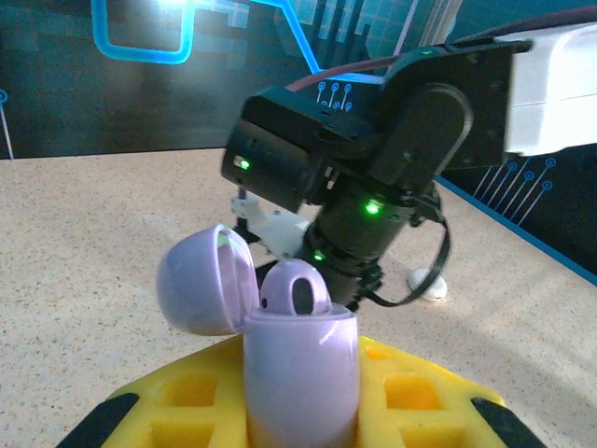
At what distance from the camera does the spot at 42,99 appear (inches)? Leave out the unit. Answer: 18.7
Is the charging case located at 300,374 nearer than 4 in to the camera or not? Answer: yes
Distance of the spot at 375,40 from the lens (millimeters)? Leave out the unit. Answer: 742
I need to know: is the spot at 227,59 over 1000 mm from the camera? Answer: no
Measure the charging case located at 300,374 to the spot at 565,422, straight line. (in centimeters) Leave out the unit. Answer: 44.4
